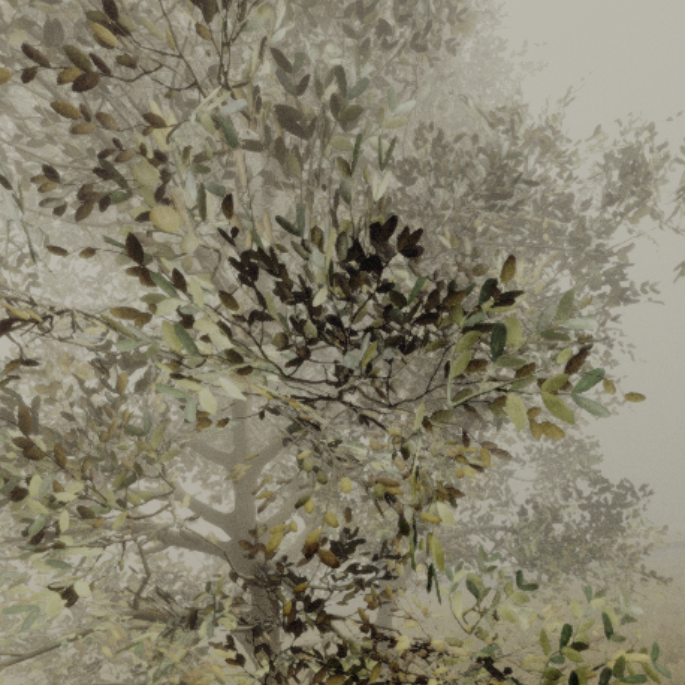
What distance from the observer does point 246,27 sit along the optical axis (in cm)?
264

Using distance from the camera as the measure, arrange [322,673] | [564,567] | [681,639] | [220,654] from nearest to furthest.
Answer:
[322,673], [220,654], [564,567], [681,639]

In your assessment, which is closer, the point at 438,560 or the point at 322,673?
the point at 438,560

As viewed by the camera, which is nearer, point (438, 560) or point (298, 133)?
point (438, 560)

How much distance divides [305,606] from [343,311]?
6.90ft

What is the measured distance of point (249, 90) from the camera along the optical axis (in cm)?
349

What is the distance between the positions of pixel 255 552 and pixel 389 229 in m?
3.15

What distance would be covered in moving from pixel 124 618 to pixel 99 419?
2.02 metres

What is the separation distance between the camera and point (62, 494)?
124 inches

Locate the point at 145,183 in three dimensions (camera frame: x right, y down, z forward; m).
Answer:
(-1.00, -0.80, 2.64)

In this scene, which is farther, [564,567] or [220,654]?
[564,567]

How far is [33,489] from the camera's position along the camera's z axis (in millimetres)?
2983

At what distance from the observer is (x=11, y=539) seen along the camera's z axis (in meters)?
5.93

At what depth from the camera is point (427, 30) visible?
445 centimetres

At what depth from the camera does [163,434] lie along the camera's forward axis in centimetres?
405

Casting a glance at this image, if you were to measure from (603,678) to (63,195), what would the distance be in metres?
5.45

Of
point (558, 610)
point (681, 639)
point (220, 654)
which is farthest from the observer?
point (681, 639)

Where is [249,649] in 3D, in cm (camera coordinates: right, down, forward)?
(-136, 452, 665)

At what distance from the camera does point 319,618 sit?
3.16 metres

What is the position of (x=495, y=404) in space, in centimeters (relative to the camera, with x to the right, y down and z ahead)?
(74, 31, 224)

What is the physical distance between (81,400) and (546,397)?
13.8 ft

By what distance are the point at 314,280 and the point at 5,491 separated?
219 centimetres

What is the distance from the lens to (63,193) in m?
4.53
